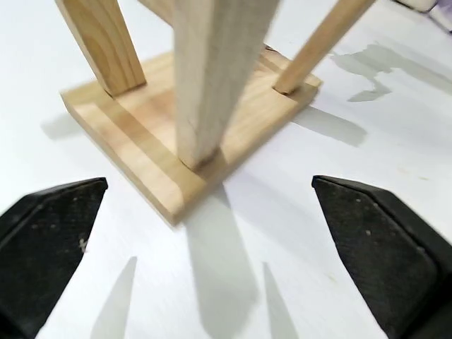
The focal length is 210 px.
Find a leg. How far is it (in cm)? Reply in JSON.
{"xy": [346, 13], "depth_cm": 16.4}
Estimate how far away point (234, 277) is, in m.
0.144
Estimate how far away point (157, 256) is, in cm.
14.3
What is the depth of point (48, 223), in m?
0.065
